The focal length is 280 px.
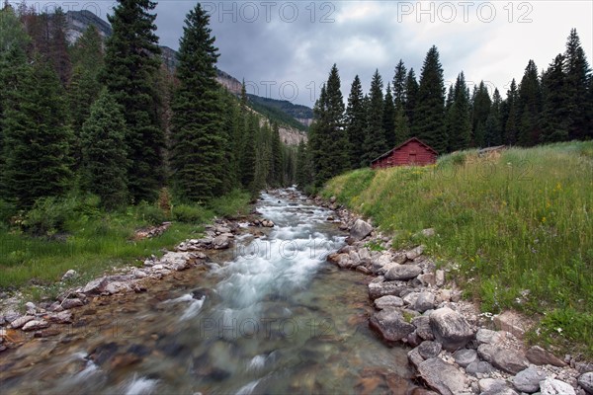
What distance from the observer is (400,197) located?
1386 centimetres

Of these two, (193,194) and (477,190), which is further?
(193,194)

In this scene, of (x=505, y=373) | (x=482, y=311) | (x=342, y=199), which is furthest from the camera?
(x=342, y=199)

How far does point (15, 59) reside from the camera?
19828 millimetres

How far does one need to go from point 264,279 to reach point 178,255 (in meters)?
3.63

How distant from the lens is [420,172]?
16.1 m

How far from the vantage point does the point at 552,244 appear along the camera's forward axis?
578cm

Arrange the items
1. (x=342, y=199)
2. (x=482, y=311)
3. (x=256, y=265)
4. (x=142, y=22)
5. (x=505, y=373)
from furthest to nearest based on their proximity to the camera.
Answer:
1. (x=342, y=199)
2. (x=142, y=22)
3. (x=256, y=265)
4. (x=482, y=311)
5. (x=505, y=373)

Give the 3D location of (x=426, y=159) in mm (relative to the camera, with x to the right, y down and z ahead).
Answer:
(15561, -4556, 33312)

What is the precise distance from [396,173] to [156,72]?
16.5 meters

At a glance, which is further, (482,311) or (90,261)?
(90,261)

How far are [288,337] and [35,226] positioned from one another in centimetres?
928

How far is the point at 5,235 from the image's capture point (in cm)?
864

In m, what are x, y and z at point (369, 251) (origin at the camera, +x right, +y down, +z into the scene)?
(2.76, 2.04, 10.56)

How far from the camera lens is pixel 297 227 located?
17.2 meters

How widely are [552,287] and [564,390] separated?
203cm

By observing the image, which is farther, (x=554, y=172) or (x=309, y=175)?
(x=309, y=175)

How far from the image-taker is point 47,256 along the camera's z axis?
8.35m

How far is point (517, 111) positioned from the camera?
2382 inches

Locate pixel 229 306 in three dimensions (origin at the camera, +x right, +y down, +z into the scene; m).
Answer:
(-1.84, 3.01, 7.68)

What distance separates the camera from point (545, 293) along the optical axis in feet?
16.0

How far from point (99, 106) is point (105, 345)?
11.9 metres

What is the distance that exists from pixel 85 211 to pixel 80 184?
3049 mm
